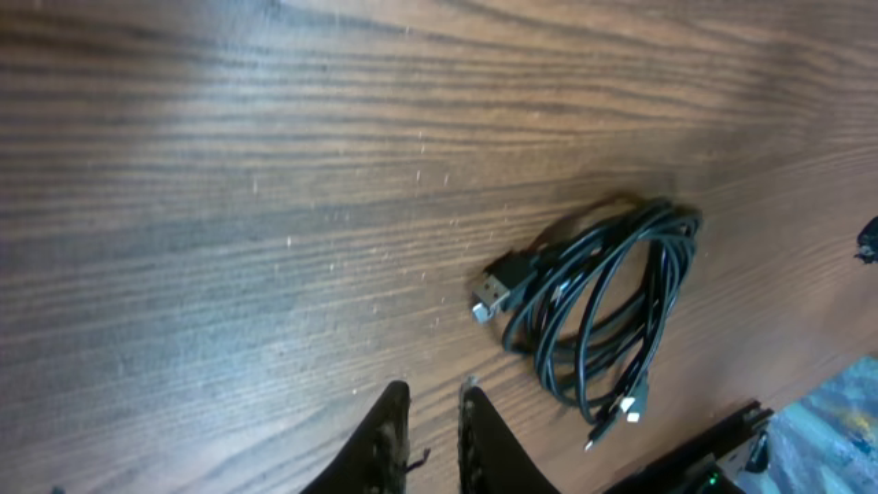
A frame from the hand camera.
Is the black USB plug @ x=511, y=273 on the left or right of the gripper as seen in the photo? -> Right.
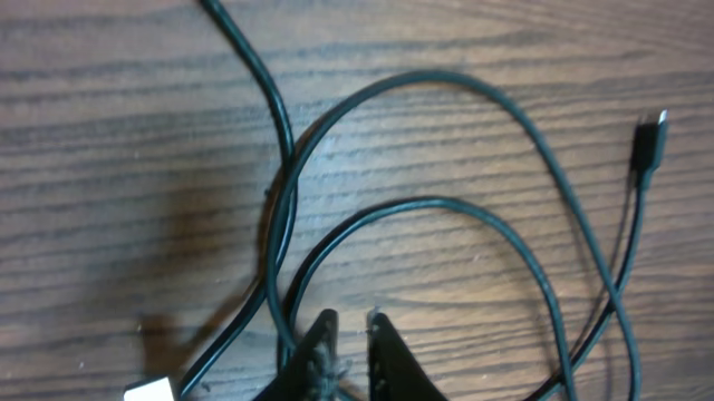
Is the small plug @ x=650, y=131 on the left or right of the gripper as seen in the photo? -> Right.
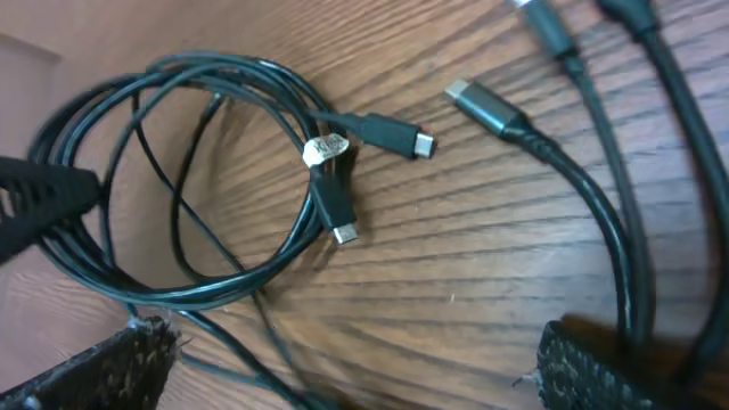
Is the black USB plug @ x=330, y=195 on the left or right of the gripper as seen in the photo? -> Left.
